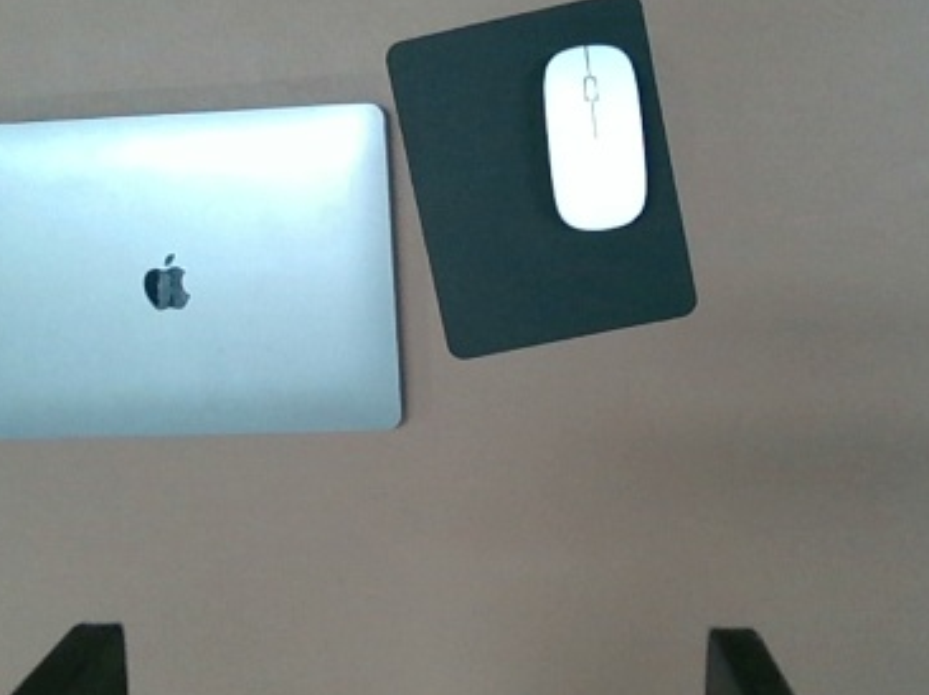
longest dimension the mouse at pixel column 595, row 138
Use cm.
11.1 cm
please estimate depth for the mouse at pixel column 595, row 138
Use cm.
59.9 cm
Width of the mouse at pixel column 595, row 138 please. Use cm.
5.7 cm
